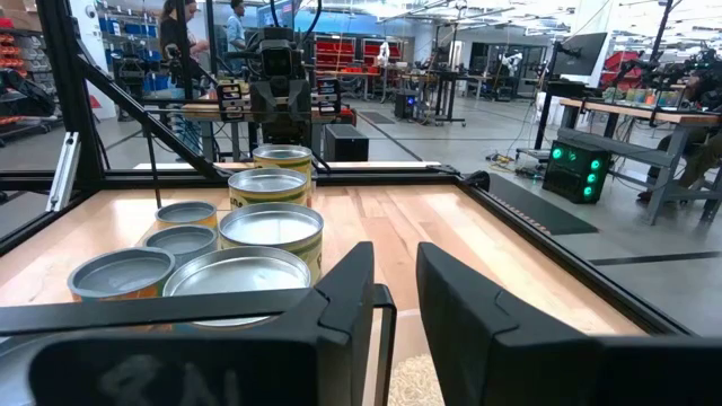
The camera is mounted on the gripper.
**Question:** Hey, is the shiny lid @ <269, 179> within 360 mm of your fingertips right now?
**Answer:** yes

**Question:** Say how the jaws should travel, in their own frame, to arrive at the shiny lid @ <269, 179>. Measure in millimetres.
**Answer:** left 96 mm, then down 41 mm, then forward 216 mm

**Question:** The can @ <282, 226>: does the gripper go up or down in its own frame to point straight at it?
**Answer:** down

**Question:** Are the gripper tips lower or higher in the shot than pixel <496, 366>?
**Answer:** higher

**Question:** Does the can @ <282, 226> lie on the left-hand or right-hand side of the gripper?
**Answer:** left

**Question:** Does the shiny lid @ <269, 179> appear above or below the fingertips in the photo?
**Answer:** above

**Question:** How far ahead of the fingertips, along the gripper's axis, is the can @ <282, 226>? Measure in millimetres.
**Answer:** 126 mm

